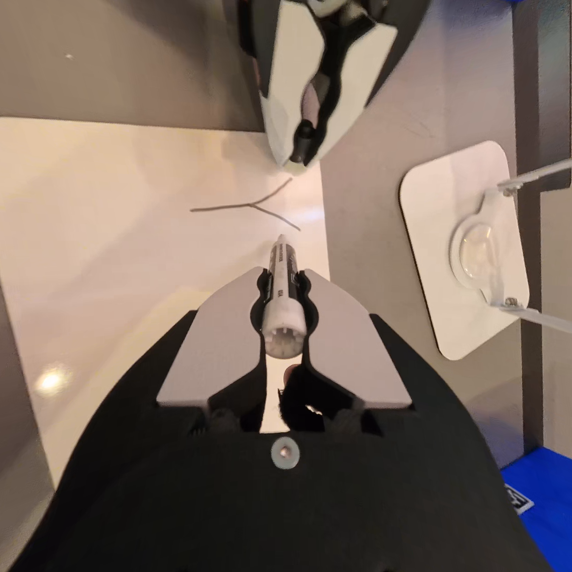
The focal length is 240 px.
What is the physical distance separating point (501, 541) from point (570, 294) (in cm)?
50.7

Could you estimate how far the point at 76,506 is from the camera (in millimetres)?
45

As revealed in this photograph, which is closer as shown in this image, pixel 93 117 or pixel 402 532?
pixel 402 532

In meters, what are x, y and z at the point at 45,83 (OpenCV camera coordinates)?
(-0.150, -0.126, 0.149)

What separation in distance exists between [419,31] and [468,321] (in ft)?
1.019

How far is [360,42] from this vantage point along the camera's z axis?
0.132 m

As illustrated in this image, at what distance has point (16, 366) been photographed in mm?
154

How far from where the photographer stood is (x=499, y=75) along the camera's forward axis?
0.278 m

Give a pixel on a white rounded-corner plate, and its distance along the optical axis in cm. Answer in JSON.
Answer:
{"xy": [433, 248], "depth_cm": 26.2}

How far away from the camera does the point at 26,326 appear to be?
15.4cm

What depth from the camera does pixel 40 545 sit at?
41 millimetres

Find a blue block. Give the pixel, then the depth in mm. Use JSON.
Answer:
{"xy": [541, 495], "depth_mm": 294}

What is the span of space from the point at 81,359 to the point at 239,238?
139 mm

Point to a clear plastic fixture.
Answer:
[476,250]

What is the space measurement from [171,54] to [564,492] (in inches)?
23.83

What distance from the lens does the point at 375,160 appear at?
0.763ft

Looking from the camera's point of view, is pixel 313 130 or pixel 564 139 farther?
pixel 564 139

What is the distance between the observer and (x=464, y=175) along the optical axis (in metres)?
0.268

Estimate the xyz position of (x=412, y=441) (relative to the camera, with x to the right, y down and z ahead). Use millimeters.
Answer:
(29, 36, 56)

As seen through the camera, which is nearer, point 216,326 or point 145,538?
point 145,538

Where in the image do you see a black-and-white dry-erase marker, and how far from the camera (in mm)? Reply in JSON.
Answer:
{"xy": [283, 278], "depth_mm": 113}
